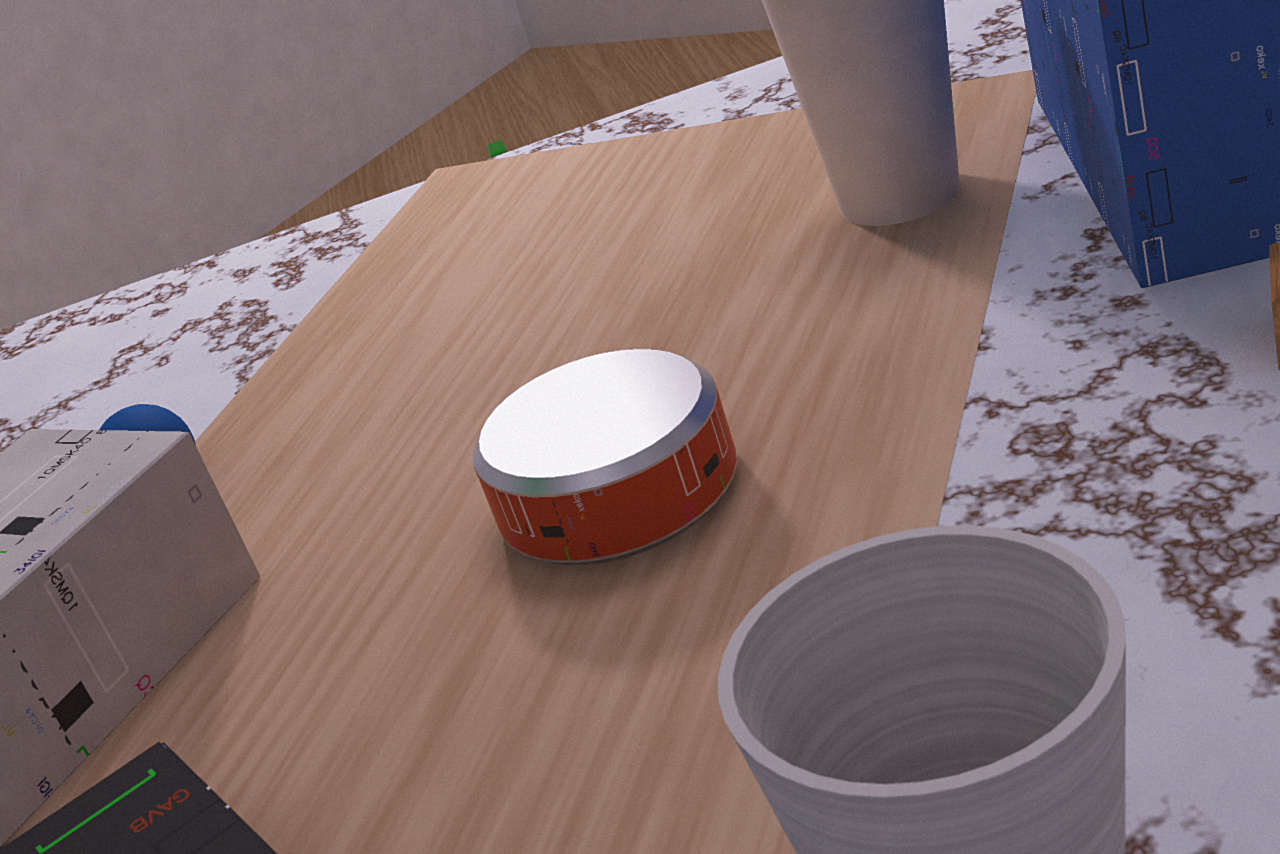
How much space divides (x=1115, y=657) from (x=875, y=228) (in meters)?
0.407

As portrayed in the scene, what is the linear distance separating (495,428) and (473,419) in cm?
9.0

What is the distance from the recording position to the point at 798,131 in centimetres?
79.9

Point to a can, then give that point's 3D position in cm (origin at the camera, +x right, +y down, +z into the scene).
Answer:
(605, 457), at (-1.1, 1.0, 51.2)

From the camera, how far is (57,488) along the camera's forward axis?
540mm

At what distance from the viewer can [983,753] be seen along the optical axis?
0.359 m

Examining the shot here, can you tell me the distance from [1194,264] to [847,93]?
0.506 ft

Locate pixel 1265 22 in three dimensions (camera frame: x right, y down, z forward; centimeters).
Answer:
(20.2, -13.1, 52.7)

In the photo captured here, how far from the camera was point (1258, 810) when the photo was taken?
367 millimetres

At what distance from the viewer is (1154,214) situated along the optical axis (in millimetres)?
562

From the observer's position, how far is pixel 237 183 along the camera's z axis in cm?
345.2

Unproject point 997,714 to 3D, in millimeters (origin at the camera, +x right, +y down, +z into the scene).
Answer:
(77, 62, 353)

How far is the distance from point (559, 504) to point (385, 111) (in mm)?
3398

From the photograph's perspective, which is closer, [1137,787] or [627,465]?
[1137,787]

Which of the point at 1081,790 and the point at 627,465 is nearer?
the point at 1081,790

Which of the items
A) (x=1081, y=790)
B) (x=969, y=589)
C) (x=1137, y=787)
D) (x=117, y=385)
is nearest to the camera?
(x=1081, y=790)

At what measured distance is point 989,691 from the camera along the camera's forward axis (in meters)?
0.351

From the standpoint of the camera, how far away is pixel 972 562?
33.9cm
